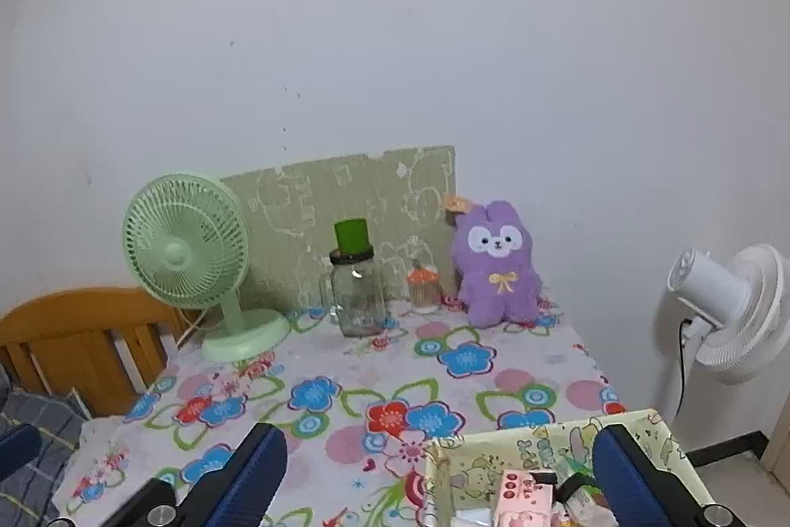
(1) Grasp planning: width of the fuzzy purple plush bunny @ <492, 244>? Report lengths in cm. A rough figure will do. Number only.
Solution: 12
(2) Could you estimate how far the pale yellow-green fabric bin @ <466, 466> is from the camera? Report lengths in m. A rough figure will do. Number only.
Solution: 0.32
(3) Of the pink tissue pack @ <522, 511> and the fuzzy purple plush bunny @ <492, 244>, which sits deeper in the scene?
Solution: fuzzy purple plush bunny
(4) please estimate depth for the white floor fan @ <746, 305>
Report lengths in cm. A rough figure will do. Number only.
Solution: 62
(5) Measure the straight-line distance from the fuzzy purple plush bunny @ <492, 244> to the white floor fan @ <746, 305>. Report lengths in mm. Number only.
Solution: 495
